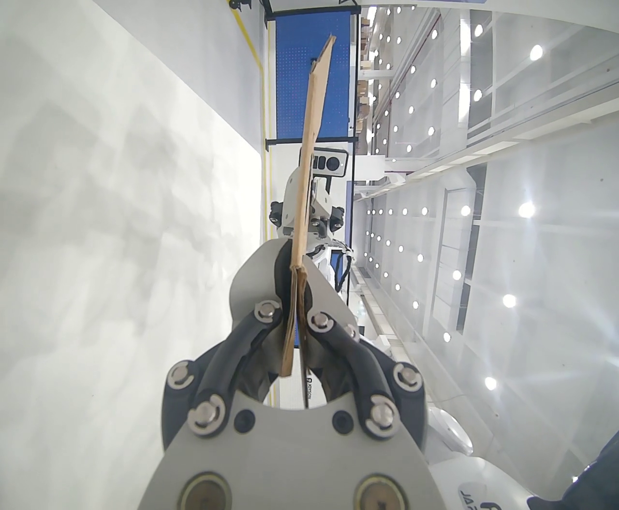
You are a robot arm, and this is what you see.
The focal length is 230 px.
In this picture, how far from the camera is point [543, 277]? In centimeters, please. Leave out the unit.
309.8
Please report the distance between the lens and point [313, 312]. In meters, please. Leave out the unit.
0.094
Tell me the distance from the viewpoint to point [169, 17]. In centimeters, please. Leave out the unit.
105.0
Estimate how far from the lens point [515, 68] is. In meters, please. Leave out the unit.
3.012
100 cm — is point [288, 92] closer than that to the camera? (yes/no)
no
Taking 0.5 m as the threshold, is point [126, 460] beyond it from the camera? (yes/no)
no
